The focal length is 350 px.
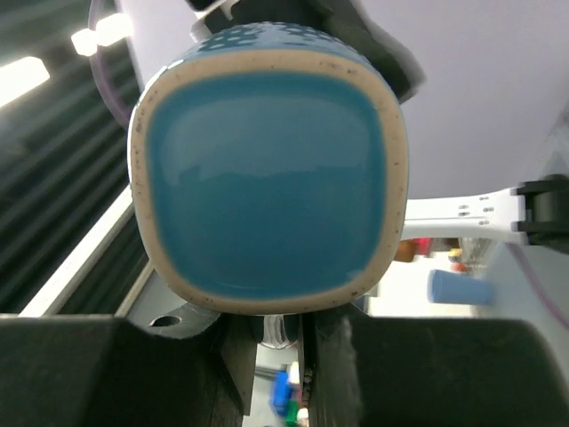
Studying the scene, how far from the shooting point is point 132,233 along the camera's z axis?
3447mm

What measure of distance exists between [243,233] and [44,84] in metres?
2.884

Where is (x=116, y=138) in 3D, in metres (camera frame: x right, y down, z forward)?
(-1.541, -0.646, 3.044)

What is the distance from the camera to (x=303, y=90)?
0.060m

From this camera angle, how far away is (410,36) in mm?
599

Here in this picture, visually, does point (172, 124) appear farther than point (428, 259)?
No

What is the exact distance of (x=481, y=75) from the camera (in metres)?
0.618

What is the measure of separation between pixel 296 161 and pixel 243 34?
0.092 ft

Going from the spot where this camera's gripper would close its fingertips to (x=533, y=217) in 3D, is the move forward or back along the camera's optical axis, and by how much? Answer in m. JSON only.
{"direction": "forward", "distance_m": 0.270}

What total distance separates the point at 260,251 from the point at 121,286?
3777mm

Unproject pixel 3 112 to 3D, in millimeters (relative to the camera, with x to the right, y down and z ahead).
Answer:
(-1712, -590, 2050)

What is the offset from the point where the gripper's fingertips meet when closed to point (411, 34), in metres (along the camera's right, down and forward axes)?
(0.211, -0.324, 0.447)

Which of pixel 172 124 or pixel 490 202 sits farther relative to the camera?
pixel 490 202

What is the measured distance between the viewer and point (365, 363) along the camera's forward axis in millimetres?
31

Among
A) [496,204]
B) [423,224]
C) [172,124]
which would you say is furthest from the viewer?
[423,224]

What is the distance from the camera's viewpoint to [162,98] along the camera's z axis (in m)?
0.060

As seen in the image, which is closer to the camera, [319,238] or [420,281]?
[319,238]

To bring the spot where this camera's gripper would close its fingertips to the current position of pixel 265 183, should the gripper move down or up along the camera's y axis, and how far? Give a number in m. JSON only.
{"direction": "up", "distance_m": 0.024}

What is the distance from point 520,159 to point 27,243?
9.187 feet

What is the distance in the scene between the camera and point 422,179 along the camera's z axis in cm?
79.5

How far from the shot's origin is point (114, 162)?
10.068 ft

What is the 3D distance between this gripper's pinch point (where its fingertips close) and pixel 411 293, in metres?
1.334

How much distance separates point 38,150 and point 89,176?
1.666 feet

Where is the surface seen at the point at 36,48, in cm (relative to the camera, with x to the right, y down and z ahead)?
(-162.5, -104.2, 220.3)

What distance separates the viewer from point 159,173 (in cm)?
6.5

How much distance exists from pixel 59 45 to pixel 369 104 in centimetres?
301.3

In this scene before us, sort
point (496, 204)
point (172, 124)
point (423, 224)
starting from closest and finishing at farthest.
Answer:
point (172, 124), point (496, 204), point (423, 224)
